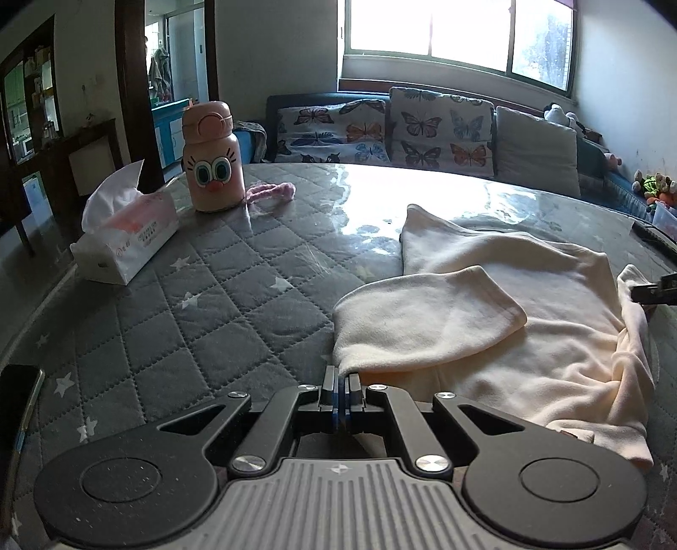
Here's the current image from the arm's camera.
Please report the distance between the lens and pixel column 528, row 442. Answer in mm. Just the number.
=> 62
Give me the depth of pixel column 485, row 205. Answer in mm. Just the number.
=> 436
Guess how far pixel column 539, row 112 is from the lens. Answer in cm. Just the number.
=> 173.1
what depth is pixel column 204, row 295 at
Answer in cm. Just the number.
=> 26.5
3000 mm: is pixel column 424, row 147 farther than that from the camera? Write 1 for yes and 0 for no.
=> 0
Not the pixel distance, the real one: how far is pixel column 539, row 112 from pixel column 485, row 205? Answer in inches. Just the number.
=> 87.0
